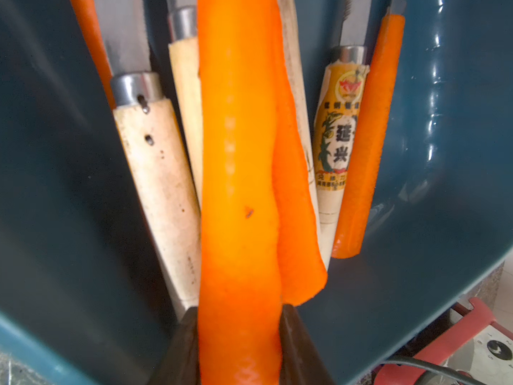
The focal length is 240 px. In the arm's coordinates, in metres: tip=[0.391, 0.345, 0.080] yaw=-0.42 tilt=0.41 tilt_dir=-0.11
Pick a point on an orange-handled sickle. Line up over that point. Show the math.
Orange-handled sickle: pixel (373, 120)
Spot straight below the gripper: (241, 319)
Offset right in the picture ≈ 0.100 m
Offset up in the picture ≈ 0.065 m
Picture right, in the arm's axes = (cos(yaw), sin(yaw)) = (cos(-0.42), sin(-0.42)) = (0.913, -0.408)
Picture up, in the arm's axes = (-sin(yaw), cos(yaw)) = (0.408, 0.913)
Move = offset right * picture right + offset up * picture up = 0.100 * (0.913, -0.408) + 0.065 * (0.408, 0.913) = (0.118, 0.019) m
Target = tip + move = (0.391, 0.345) + (0.118, 0.019) = (0.509, 0.364) m
Distance to move = sqrt(0.118^2 + 0.019^2) = 0.120 m
Lined up already (within 0.02 m)? 0.120 >= 0.02, so no
